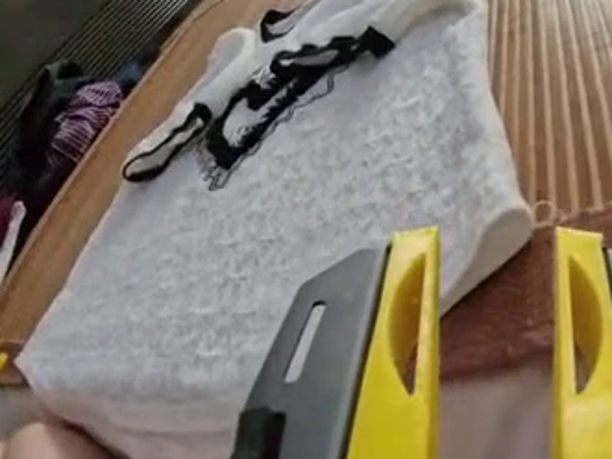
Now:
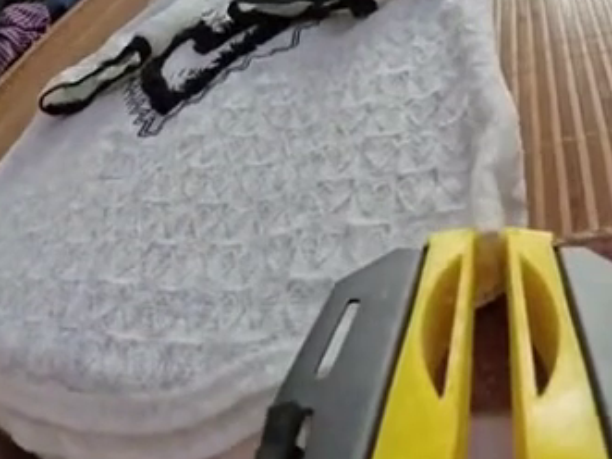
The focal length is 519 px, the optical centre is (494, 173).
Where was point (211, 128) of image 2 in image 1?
[266, 175]
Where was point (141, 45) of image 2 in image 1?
[202, 110]
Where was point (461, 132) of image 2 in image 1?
[453, 147]
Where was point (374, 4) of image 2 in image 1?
[390, 43]
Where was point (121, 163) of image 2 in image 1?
[197, 216]
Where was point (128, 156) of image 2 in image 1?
[202, 209]
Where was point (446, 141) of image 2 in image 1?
[443, 157]
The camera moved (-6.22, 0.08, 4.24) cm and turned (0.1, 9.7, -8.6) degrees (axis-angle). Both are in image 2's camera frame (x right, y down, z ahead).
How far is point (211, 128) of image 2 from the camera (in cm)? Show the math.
Match in image 1: (266, 175)
Lens distortion: too large to triangulate
Depth by eye ≈ 38.0 cm
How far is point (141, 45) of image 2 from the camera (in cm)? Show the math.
Match in image 1: (202, 110)
Lens distortion: too large to triangulate
Depth by eye ≈ 49.9 cm
